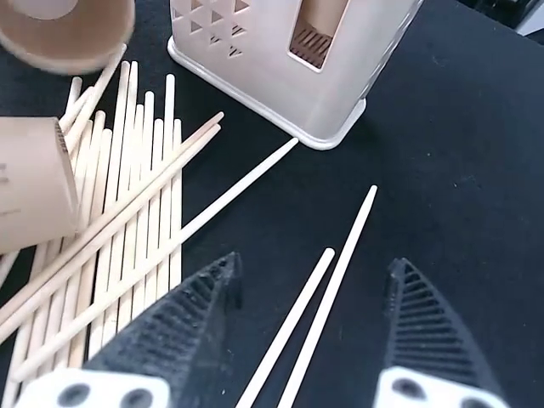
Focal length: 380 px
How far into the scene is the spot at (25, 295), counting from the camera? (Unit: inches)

About 7.1 inches.

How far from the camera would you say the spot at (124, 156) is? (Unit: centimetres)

About 22.0 centimetres.

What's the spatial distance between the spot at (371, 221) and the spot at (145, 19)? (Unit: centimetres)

About 20.3 centimetres.

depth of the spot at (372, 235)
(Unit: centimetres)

About 22.1 centimetres.

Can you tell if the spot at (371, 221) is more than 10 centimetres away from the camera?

Yes.

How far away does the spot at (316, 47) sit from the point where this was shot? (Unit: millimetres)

About 197 millimetres.

